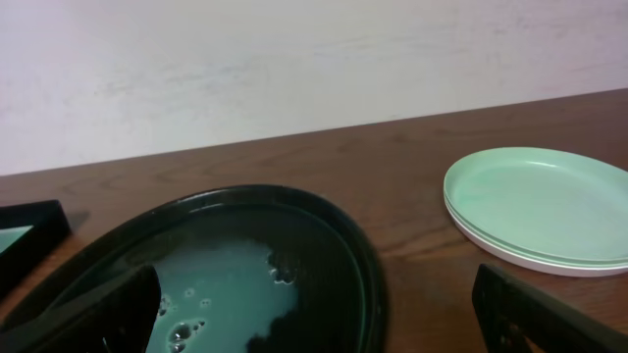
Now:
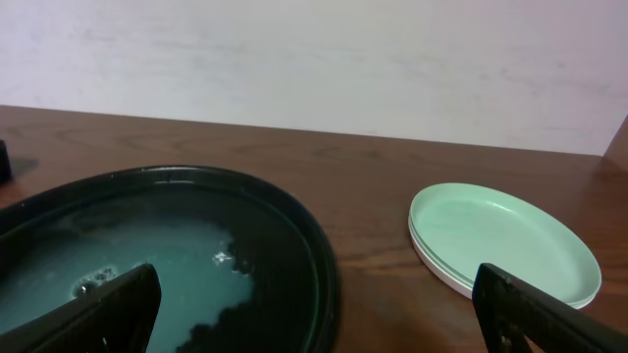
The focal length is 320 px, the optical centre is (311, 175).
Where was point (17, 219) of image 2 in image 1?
[80, 267]
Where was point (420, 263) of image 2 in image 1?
[465, 239]
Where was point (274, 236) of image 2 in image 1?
[311, 240]
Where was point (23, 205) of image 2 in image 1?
[82, 254]
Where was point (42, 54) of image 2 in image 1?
[76, 115]
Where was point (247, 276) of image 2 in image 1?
[291, 284]
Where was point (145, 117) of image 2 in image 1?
[174, 151]
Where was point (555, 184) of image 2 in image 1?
[604, 127]
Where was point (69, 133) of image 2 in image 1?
[111, 181]
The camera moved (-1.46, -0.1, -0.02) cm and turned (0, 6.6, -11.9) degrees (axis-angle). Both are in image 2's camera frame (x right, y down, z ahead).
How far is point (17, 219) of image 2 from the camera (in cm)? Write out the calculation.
Same point in image 1: (80, 267)
Lens distortion: small
With the camera's turn undone = (80, 267) rotated by (0, -6.6, 11.9) degrees = (3, 218)
Parallax in x = 3 - 17 = -14 px
Pixels from centre = 3 - 311 = -308 px
Depth = (focal length · move right - pixels from centre · move ahead) / parallax = (320 · (-1.46) - (-308) · (-0.02)) / (-14) = (-467.2 - 6.16) / (-14) = -473.36 / (-14) = 33.8 cm
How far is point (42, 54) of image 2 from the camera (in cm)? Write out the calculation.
Same point in image 1: (76, 115)
Lens distortion: small
With the camera's turn undone = (76, 115) rotated by (0, -6.6, 11.9) degrees = (34, 53)
Parallax in x = 34 - 42 = -8 px, too small to triangulate
Estimated depth ≈ 56.3 cm
